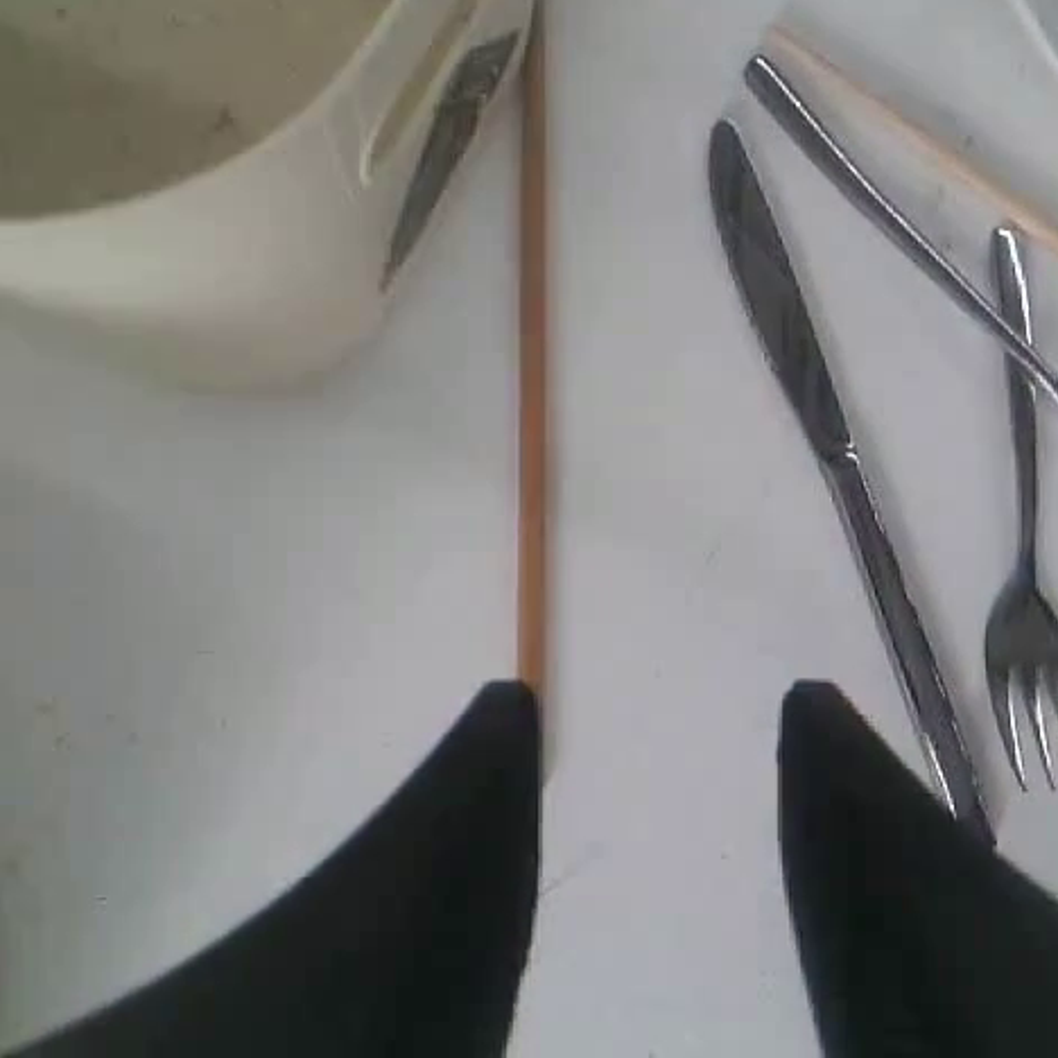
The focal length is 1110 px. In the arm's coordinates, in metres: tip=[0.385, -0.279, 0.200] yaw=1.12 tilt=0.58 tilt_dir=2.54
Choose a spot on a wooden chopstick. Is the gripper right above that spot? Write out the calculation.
Wooden chopstick: at (536, 98)
Where the gripper would land: (585, 731)
Gap right in the image ≈ -0.016 m
Gap up in the image ≈ 0.176 m
Image right, in the arm's axes = (cos(yaw), sin(yaw)) = (cos(1.12), sin(1.12)) = (0.436, 0.900)
Image up, in the arm's axes = (-sin(yaw), cos(yaw)) = (-0.900, 0.436)
Move = gap right × image right + gap up × image up = -0.016 × (0.436, 0.900) + 0.176 × (-0.900, 0.436) = (-0.165, 0.062) m
Target = tip + move = (0.385, -0.279) + (-0.165, 0.062) = (0.220, -0.217) m
Length of the move = √((-0.165)² + 0.062²) = 0.176 m
Lined up (within 0.02 m)? 0.176 ≥ 0.02, so no
